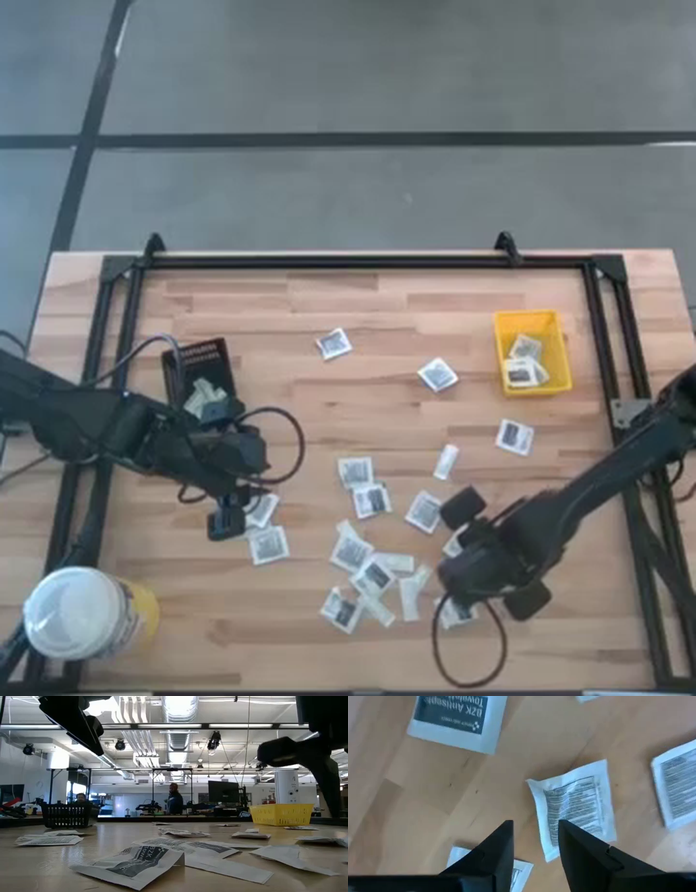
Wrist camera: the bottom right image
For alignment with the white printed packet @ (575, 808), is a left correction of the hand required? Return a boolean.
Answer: false
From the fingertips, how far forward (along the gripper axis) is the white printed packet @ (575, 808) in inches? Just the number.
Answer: 1.0
